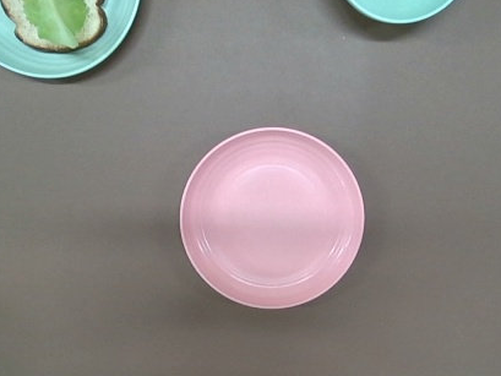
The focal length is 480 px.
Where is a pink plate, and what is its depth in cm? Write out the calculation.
Position in the image: (273, 217)
Edges: (180, 218), (364, 218)
Size in pixels = 364 − 180 = 184 px
Physical size ≈ 19.9 cm
Distance = focal length × physical size / size in pixels = 480 × 19.9 / 184 = 51.9 cm
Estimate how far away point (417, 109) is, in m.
0.50
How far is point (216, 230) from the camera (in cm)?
53.3
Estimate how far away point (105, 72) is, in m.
0.49
